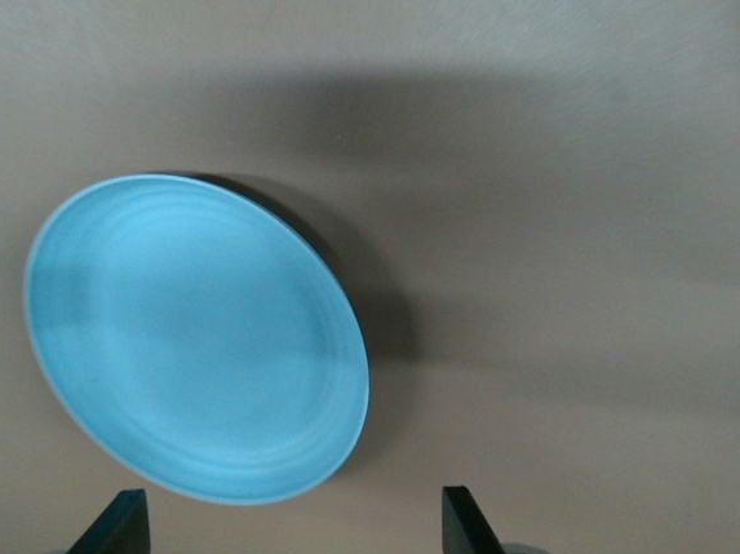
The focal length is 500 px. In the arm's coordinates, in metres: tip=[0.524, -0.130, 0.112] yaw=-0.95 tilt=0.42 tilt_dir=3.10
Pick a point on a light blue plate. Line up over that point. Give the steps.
Light blue plate: at (195, 336)
Where the gripper would land: (360, 344)
Error right in the picture ~ -0.099 m
Error up in the picture ~ -0.013 m
Picture right, in the arm's axes = (cos(yaw), sin(yaw)) = (cos(-0.95), sin(-0.95)) = (0.582, -0.813)
Picture up, in the arm's axes = (-sin(yaw), cos(yaw)) = (0.813, 0.582)
Move = error right * picture right + error up * picture up = -0.099 * (0.582, -0.813) + (-0.013) * (0.813, 0.582) = (-0.068, 0.073) m
New position = tip + move = (0.524, -0.130) + (-0.068, 0.073) = (0.456, -0.057) m
Distance to move = sqrt((-0.068)**2 + 0.073**2) = 0.100 m
Lined up already (within 0.02 m)? 0.100 >= 0.02, so no
